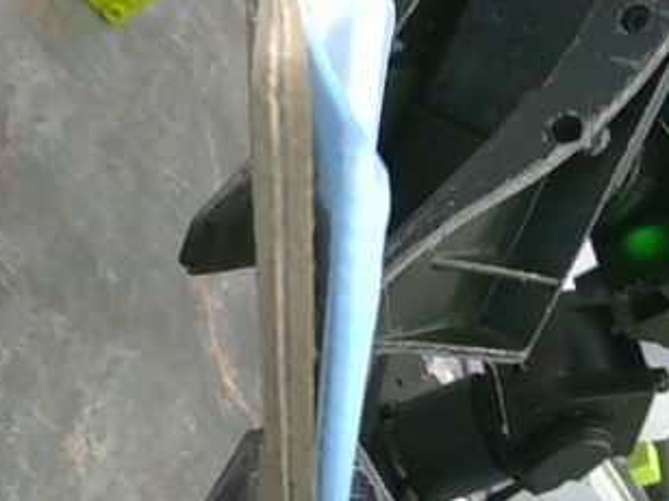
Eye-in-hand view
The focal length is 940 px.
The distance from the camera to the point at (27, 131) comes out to 15 inches.
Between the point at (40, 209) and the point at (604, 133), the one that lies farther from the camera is the point at (40, 209).
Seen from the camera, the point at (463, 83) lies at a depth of 10 inches.
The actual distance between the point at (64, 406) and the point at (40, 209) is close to 3 inches.
